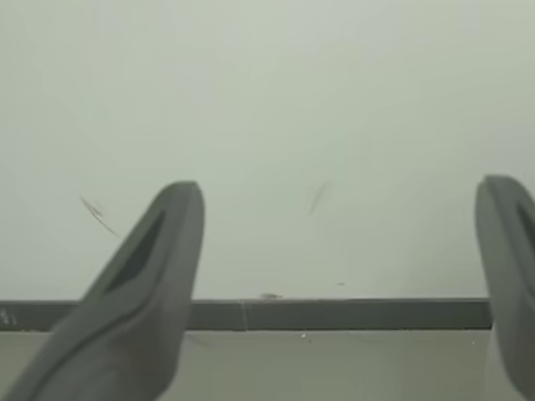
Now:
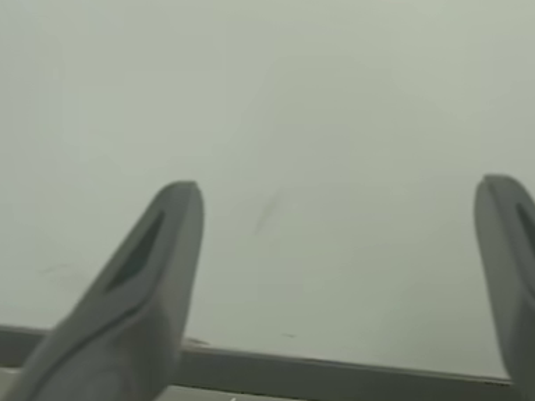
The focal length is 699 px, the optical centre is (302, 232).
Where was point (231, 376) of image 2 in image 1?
[301, 319]
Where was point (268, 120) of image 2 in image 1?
[312, 131]
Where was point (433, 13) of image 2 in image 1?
[418, 48]
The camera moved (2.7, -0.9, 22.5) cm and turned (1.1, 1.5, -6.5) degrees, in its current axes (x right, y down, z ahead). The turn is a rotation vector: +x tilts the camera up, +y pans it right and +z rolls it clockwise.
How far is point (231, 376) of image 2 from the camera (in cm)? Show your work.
Same point in image 1: (301, 319)
Lens distortion: small
Corrected for the turn = (301, 319) rotated by (-1.1, -1.5, 6.5) degrees = (272, 331)
Parallax in y = 331 − 376 = -45 px
Pixels from centre = 331 − 232 = 99 px
Depth = (focal length × move down − pixels from centre × move ahead) ÷ parallax = (699 × (-0.9) − 99 × 22.5) ÷ (-45) = (-629.1 − 2227.5) ÷ (-45) = -2856.6 ÷ (-45) = 63.5 cm
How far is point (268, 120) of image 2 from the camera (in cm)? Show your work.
Same point in image 1: (312, 131)
Lens distortion: small
Corrected for the turn = (312, 131) rotated by (-1.1, -1.5, 6.5) degrees = (304, 145)
Parallax in x = 304 − 268 = 36 px
Pixels from centre = 304 − 302 = 2 px
Depth = (focal length × move right − pixels from centre × move ahead) ÷ parallax = (699 × 2.7 − 2 × 22.5) ÷ 36 = (1887.3 − 45) ÷ 36 = 1842.3 ÷ 36 = 51.2 cm
